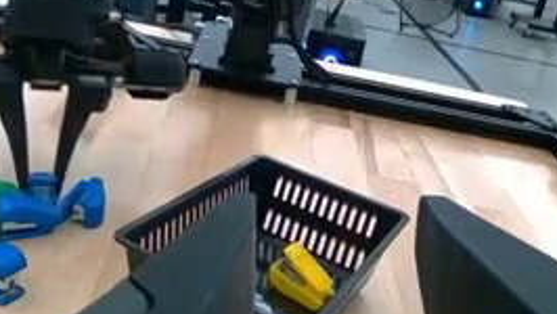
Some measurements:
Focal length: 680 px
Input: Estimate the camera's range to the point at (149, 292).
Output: Maybe 72 millimeters.
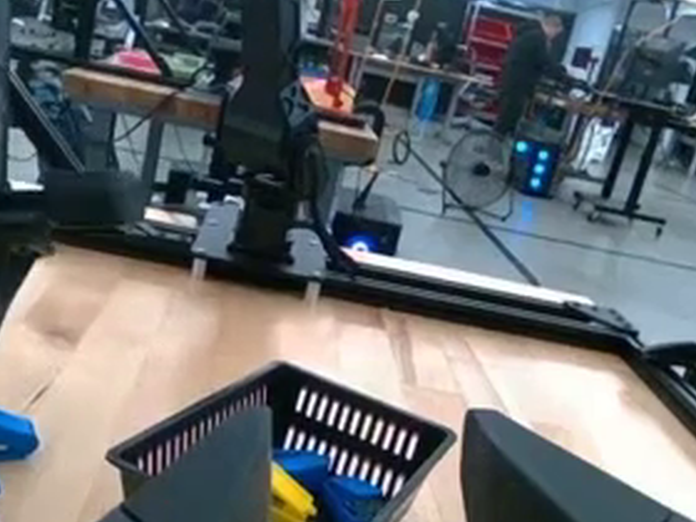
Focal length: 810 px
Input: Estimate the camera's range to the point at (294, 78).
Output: Maybe 698 millimeters.
